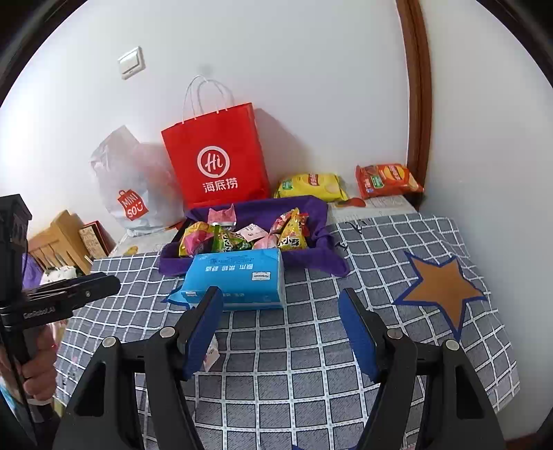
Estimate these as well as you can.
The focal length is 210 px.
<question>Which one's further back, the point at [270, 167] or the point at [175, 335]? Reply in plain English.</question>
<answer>The point at [270, 167] is farther.</answer>
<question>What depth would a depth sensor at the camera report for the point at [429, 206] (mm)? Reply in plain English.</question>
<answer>553 mm.</answer>
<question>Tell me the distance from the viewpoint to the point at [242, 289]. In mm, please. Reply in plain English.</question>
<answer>It's 287 mm away.</answer>
